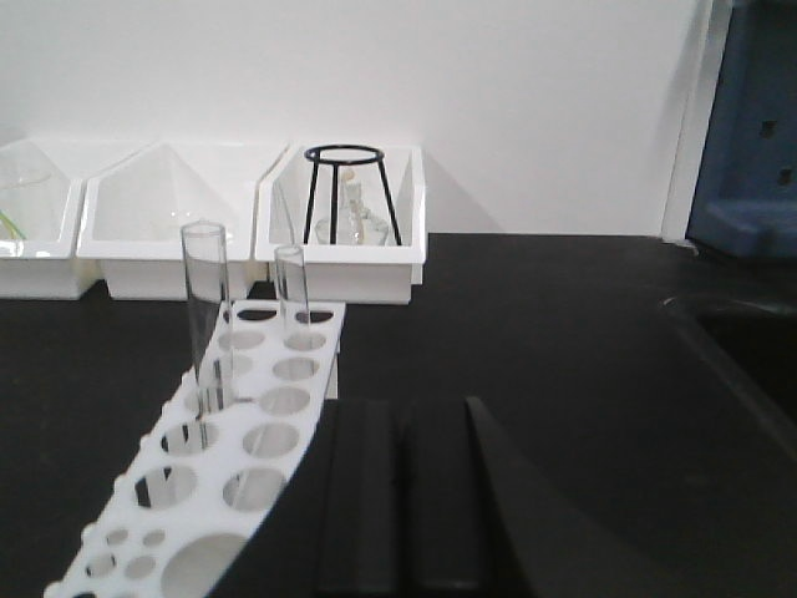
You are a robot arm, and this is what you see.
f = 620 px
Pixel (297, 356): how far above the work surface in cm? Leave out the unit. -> 9.7
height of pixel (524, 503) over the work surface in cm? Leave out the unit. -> 20.8
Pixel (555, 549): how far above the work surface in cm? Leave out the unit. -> 21.1
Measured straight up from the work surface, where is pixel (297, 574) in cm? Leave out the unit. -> 20.9
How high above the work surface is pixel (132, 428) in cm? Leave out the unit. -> 0.0
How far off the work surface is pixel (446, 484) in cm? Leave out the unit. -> 20.4
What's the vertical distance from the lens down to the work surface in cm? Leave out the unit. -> 26.7
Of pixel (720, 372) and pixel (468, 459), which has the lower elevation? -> pixel (720, 372)
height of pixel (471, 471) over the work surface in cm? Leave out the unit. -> 20.3
